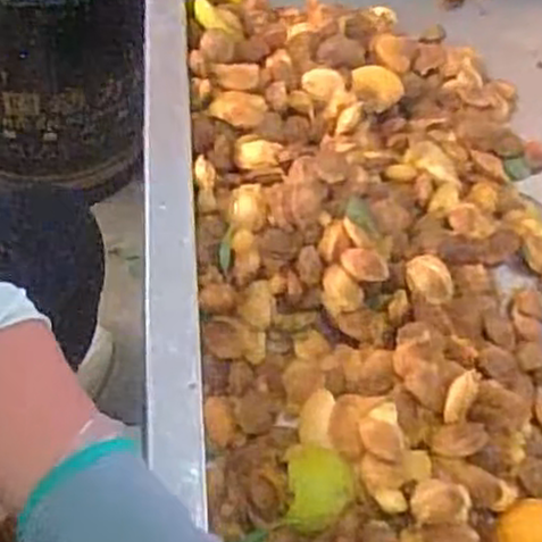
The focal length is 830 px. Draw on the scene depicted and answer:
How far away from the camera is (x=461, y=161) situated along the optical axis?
54.1 centimetres

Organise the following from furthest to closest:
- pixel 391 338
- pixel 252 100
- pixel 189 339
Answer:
pixel 252 100 → pixel 391 338 → pixel 189 339

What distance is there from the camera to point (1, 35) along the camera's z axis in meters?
0.71

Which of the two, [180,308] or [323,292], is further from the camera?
[323,292]

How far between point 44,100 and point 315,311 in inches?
18.18

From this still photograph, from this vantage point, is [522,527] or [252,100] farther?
[252,100]

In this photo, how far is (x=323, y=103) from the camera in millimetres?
526

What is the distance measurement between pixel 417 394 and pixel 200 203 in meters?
0.15

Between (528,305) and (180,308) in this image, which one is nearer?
(180,308)

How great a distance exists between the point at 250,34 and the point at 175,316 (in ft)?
0.73

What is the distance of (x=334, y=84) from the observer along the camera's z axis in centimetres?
52.8

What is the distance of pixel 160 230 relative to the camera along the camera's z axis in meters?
0.43

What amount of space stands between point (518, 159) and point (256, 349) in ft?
0.77

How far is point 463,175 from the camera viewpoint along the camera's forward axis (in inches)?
21.04

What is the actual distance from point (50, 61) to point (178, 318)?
445mm

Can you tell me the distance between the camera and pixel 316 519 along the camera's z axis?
1.307 ft

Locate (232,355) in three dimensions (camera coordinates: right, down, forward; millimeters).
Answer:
(-21, 43, 439)

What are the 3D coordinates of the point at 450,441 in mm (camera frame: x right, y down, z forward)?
(83, 79, 421)

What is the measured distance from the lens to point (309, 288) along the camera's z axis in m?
0.46

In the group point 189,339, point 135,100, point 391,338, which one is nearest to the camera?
point 189,339

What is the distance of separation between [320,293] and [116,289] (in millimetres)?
520

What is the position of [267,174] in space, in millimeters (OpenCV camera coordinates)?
(-2, -55, 477)

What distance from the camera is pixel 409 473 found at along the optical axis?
0.41 metres
